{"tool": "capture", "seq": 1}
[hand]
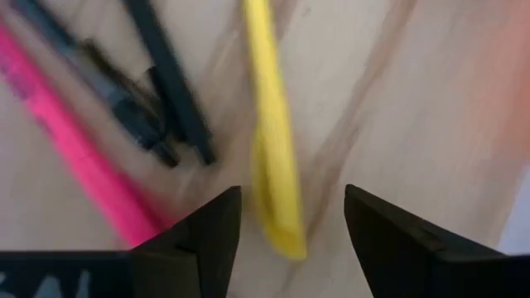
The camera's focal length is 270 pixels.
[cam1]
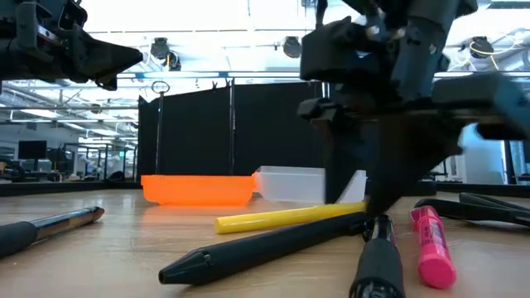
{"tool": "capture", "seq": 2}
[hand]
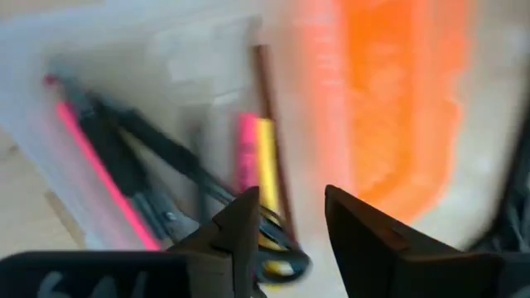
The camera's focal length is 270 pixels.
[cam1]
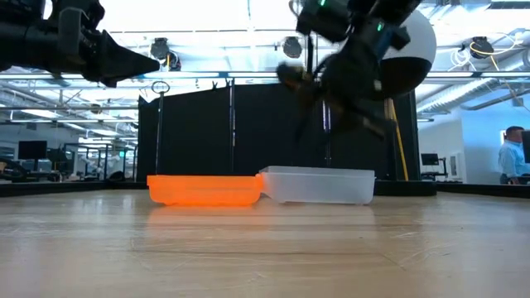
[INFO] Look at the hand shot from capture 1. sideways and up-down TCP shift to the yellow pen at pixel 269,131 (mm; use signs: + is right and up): (-9, +27)
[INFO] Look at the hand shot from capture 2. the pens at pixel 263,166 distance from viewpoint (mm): 167
